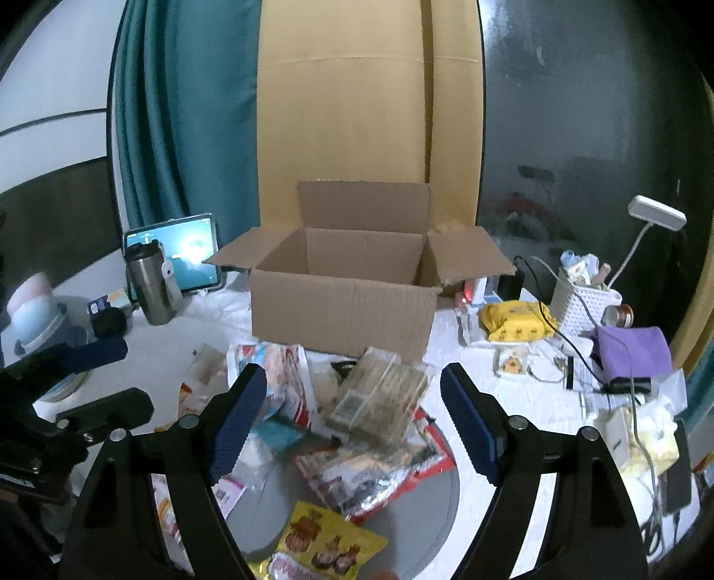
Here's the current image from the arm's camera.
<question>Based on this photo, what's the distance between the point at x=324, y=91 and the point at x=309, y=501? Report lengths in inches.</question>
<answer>23.9</answer>
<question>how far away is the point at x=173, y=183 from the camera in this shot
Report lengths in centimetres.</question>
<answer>53.0</answer>
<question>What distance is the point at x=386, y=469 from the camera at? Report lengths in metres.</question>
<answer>0.215</answer>
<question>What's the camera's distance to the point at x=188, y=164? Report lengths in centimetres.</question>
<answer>50.0</answer>
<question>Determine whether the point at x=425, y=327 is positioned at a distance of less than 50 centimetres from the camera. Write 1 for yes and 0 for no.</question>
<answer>1</answer>
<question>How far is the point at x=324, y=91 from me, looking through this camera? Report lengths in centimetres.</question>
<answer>41.0</answer>
